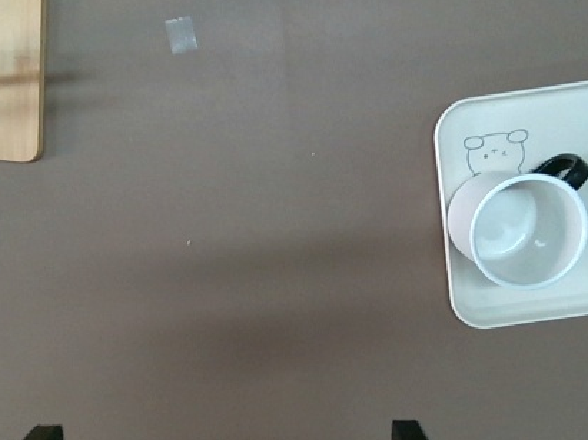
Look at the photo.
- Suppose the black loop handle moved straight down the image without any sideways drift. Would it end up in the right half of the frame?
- yes
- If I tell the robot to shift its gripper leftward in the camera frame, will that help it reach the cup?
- no
